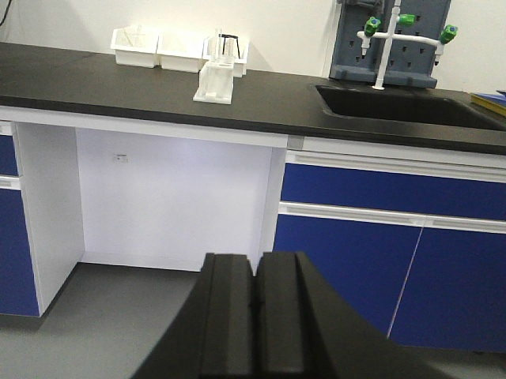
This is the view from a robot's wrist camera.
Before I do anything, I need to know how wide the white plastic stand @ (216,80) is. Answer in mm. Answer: 88
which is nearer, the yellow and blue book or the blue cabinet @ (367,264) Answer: blue cabinet
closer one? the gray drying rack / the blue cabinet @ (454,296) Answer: blue cabinet
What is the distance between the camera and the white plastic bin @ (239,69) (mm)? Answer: 1387
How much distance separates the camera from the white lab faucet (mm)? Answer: 1193
